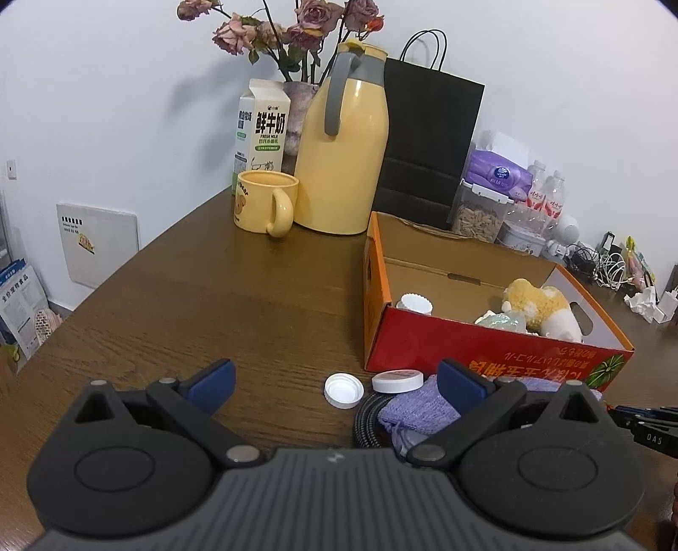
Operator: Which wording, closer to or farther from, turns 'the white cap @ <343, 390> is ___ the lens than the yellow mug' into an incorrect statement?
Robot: Farther from
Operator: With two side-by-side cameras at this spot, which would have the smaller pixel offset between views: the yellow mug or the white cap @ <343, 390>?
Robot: The yellow mug
